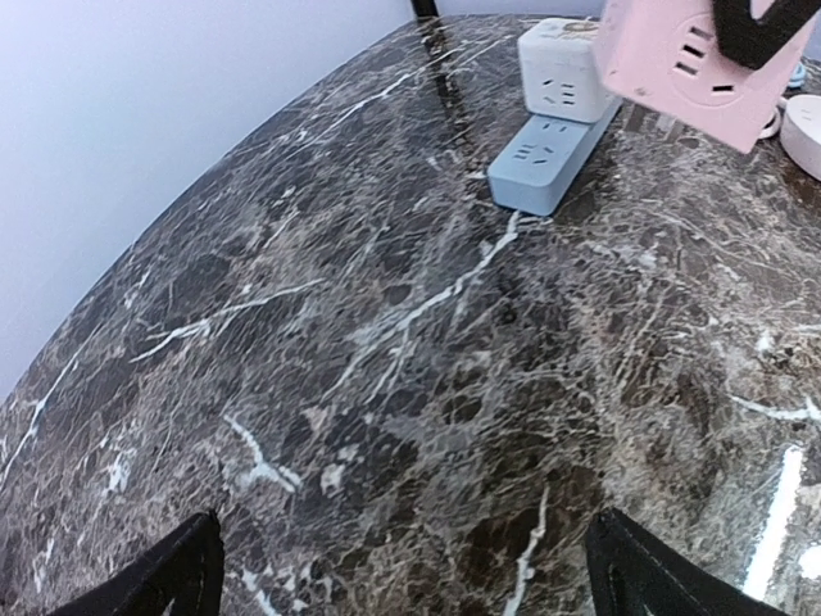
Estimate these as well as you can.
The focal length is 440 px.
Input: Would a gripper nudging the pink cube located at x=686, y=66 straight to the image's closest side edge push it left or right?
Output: right
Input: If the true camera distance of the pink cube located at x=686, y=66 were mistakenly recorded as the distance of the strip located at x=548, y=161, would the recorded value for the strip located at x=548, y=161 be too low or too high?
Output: too low
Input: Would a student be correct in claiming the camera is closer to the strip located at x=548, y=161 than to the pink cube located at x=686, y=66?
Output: no
